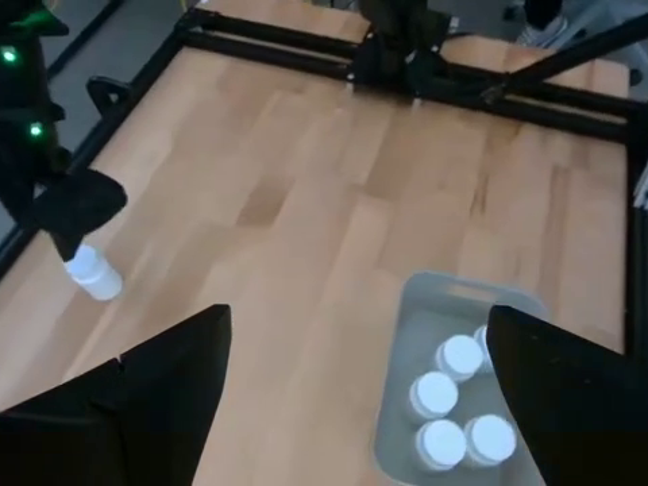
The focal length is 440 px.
Can you see whether the spot at (20,127) or the spot at (442,321) is farther from the camera? Answer in a sentence.
Answer: Seen from the camera, of the spot at (20,127) and the spot at (442,321) the further one is the spot at (442,321).
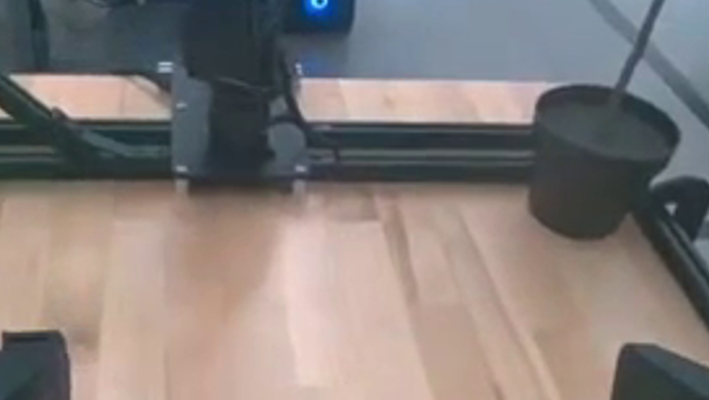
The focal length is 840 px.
Can you see whether the spot at (411,190) or the spot at (279,312) is farther from the camera? Answer in a sentence.
Answer: Seen from the camera, of the spot at (411,190) and the spot at (279,312) the further one is the spot at (411,190).
